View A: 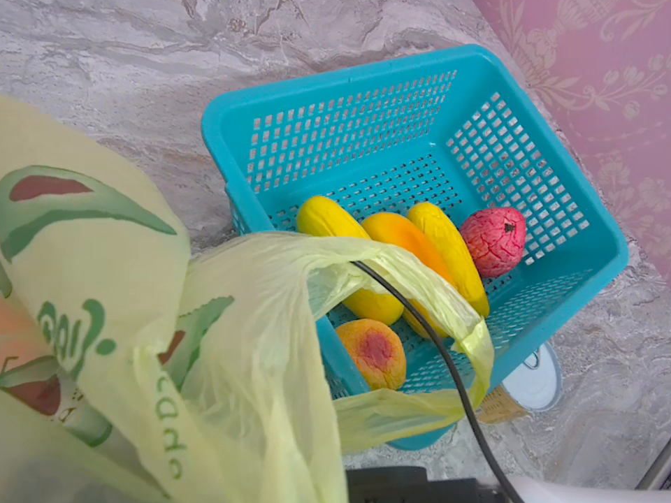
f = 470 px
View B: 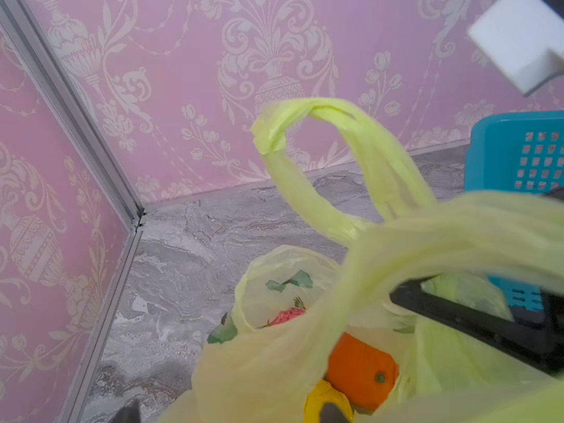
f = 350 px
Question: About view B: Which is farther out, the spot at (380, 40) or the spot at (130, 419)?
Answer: The spot at (380, 40)

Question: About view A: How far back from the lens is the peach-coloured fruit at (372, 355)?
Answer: 35.0 centimetres

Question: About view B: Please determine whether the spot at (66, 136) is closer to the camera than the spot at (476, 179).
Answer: No

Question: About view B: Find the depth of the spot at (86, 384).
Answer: 40.9 centimetres

